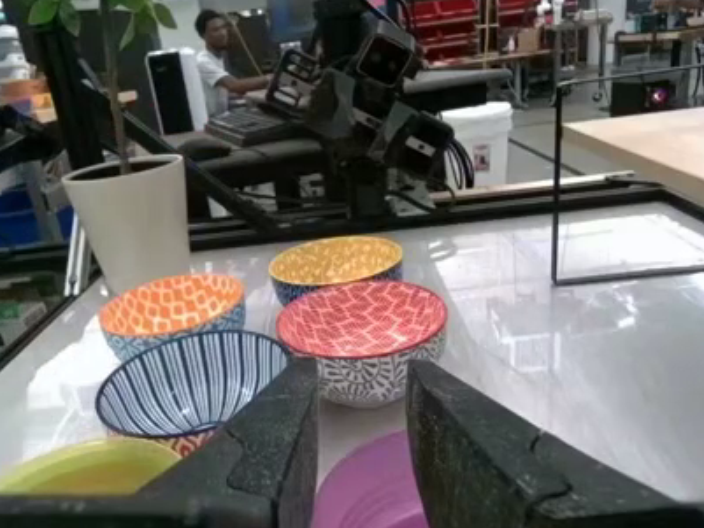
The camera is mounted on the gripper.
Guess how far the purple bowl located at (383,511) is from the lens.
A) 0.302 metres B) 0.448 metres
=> A
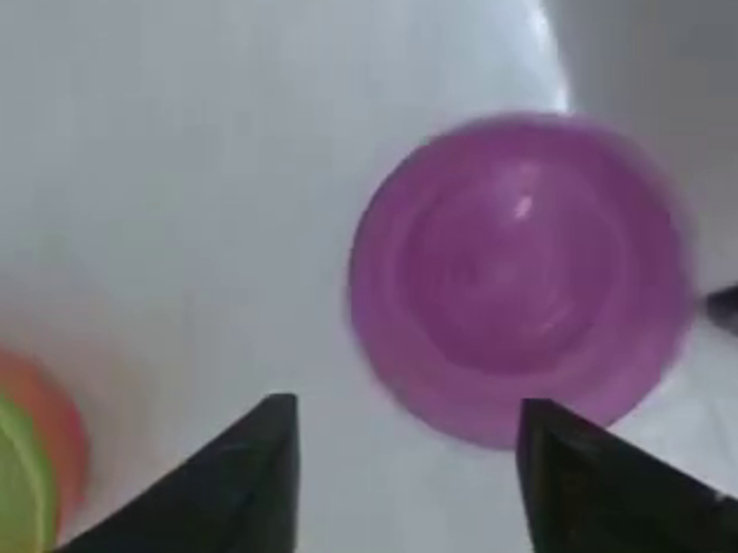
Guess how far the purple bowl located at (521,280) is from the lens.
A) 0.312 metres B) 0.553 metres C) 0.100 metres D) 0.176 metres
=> A
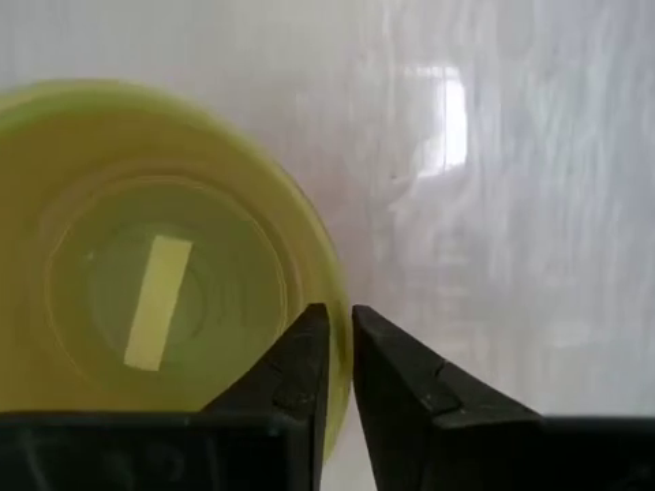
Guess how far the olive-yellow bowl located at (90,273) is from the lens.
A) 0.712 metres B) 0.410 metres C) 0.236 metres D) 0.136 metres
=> D
